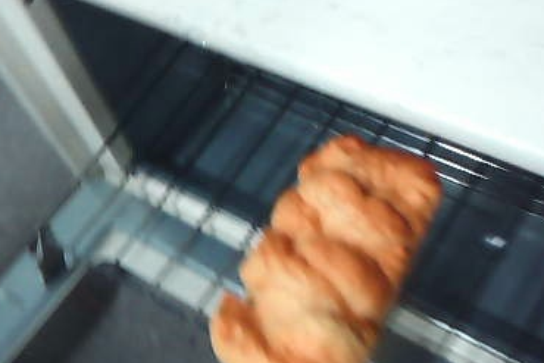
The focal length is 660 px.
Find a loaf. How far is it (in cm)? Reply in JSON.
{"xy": [327, 269], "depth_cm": 22.3}
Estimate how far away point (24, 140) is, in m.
0.43
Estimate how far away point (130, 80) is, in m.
0.32
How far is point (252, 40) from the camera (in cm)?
16.4
